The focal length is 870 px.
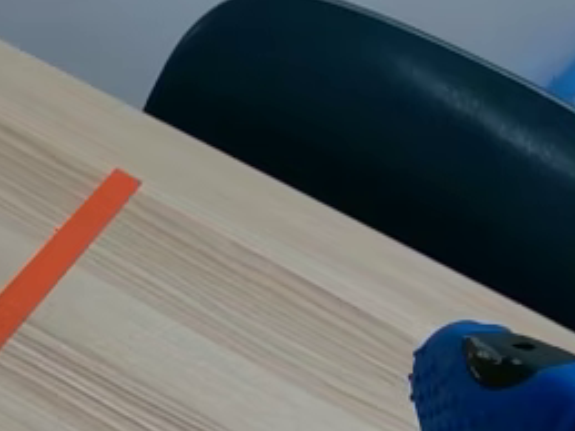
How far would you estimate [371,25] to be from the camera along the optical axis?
0.615 meters

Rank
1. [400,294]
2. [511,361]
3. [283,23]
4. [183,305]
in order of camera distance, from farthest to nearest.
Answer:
[283,23]
[400,294]
[183,305]
[511,361]

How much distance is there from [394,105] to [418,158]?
0.038 meters

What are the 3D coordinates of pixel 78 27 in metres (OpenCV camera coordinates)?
(-0.271, -0.243, 1.137)

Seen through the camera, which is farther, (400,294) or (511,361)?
(400,294)

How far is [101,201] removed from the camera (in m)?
0.513

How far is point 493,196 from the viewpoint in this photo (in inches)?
23.37

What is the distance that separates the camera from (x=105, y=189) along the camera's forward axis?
0.521 metres

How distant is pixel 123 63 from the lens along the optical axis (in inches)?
47.83

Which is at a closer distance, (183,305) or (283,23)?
(183,305)

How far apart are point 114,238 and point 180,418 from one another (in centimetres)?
12.3

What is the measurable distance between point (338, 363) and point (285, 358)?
0.102 feet

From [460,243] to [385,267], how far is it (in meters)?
0.070

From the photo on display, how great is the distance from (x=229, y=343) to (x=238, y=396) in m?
0.035

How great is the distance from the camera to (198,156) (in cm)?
57.2

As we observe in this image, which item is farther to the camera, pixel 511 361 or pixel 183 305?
pixel 183 305

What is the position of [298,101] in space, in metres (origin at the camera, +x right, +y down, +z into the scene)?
(0.006, -0.074, 0.601)

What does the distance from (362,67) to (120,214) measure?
19.6 cm

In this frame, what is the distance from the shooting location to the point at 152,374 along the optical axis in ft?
1.425

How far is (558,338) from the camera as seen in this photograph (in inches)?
21.94

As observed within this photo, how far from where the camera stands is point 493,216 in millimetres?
593

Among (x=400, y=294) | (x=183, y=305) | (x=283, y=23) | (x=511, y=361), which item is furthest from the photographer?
(x=283, y=23)

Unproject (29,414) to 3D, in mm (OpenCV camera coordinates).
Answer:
(-121, 93, 393)
